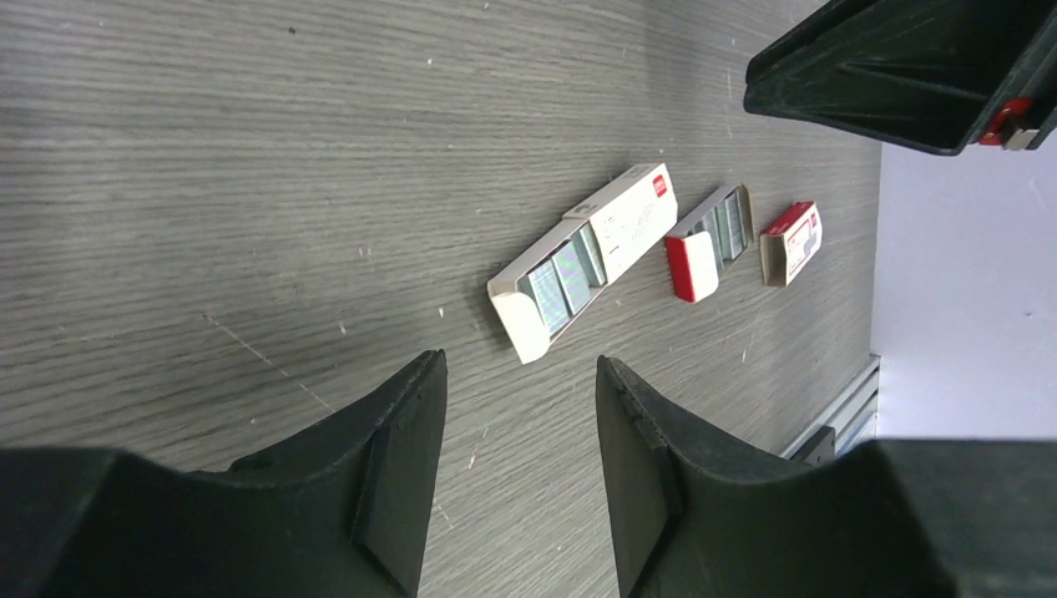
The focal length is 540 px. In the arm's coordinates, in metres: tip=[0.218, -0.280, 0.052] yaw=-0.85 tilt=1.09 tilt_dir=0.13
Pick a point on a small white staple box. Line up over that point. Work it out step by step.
Small white staple box: at (560, 274)
Going straight down, the gripper lands at: (433, 353)
Error right in the image ≈ 0.045 m
Error up in the image ≈ 0.026 m
Image right, in the arm's axes = (cos(yaw), sin(yaw)) = (cos(-0.85), sin(-0.85)) = (0.660, -0.751)
Image up, in the arm's axes = (-sin(yaw), cos(yaw)) = (0.751, 0.660)
Move = error right * image right + error up * image up = 0.045 * (0.660, -0.751) + 0.026 * (0.751, 0.660) = (0.049, -0.017) m
Goal = tip + move = (0.218, -0.280) + (0.049, -0.017) = (0.267, -0.297) m
Distance to move = sqrt(0.049^2 + (-0.017)^2) = 0.052 m
Lined up already (within 0.02 m)? 0.052 >= 0.02, so no
